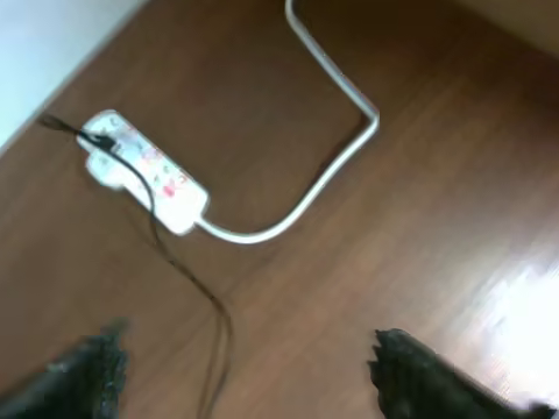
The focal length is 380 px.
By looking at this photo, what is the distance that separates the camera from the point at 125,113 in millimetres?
535

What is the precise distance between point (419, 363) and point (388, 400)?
1.9 centimetres

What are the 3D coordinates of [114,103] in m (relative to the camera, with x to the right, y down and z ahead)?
(-0.245, -0.159, 0.540)

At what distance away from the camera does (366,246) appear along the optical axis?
0.47 meters

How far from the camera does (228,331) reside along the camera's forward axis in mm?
457

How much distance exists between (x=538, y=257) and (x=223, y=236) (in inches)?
14.46

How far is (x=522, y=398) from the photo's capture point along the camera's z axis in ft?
1.39

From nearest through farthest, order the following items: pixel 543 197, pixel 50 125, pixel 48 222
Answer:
pixel 543 197
pixel 48 222
pixel 50 125

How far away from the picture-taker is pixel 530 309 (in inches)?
17.43

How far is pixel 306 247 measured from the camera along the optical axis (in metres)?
0.47

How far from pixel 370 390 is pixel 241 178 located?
0.29 meters

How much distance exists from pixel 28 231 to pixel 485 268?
0.59 meters

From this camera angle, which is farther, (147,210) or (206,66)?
(206,66)

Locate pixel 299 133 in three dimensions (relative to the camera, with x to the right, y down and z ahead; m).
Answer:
(0.026, -0.101, 0.507)

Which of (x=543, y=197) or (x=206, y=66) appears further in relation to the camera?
(x=206, y=66)

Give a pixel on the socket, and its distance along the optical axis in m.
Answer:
(147,169), 0.482 m

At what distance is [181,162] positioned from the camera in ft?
1.68

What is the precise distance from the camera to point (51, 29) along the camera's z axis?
1.595ft
